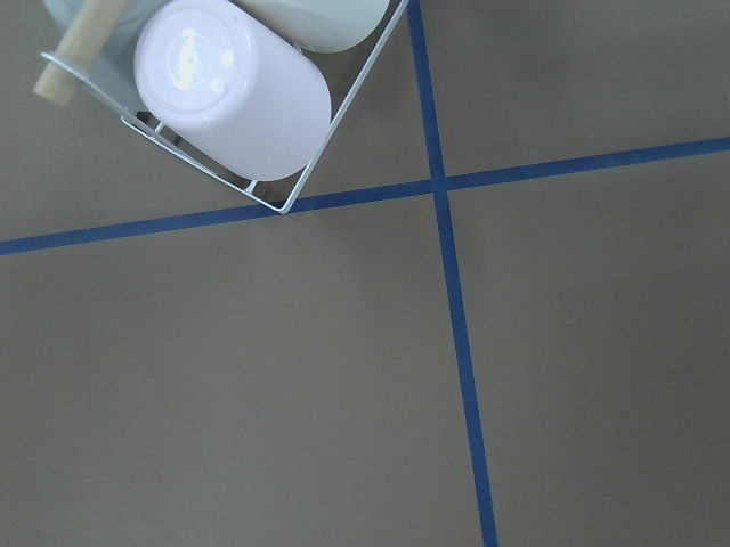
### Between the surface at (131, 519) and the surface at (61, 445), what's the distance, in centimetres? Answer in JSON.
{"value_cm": 7.4}

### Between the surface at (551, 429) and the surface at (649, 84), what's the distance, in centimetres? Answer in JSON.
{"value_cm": 24.9}

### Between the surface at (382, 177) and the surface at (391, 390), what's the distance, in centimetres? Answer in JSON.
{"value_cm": 15.0}

